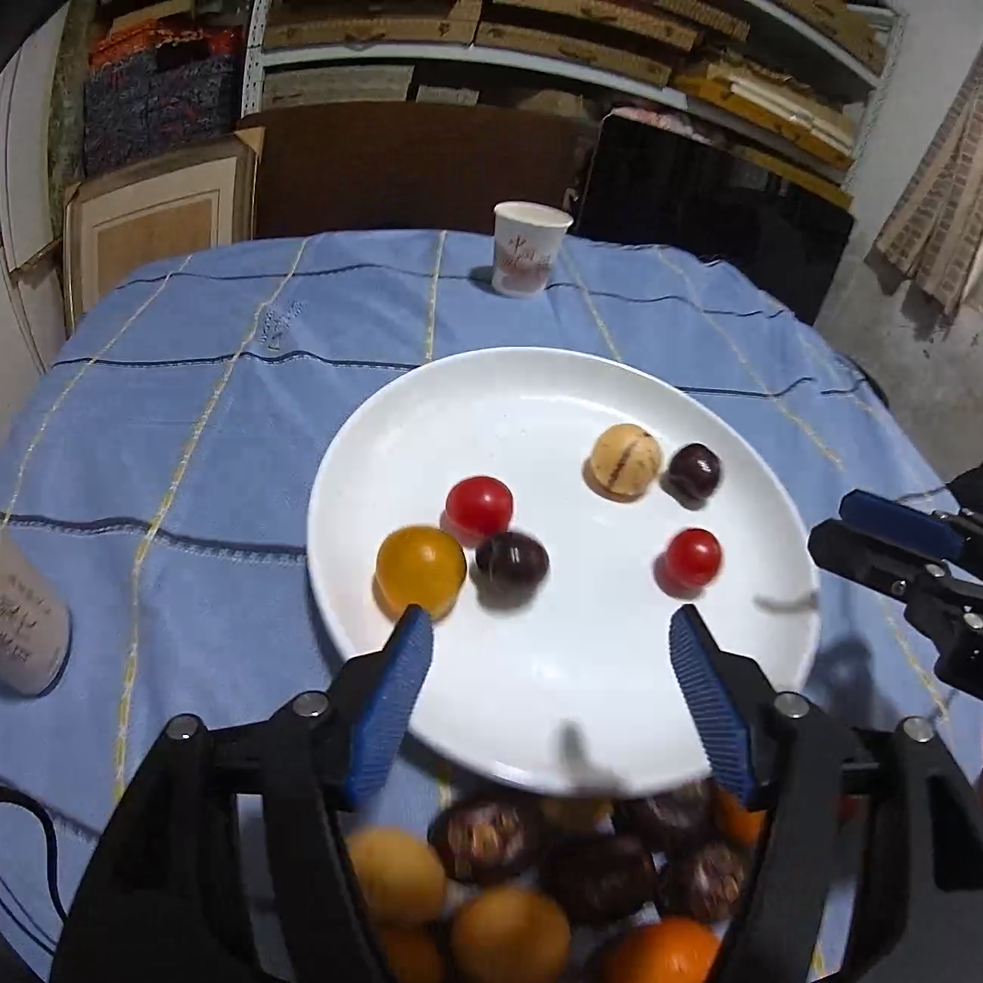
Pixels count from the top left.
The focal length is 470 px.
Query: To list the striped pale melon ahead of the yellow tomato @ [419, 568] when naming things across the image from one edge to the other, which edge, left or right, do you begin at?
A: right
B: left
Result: A
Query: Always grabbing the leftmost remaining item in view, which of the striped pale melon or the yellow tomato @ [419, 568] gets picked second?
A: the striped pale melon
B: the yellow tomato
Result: A
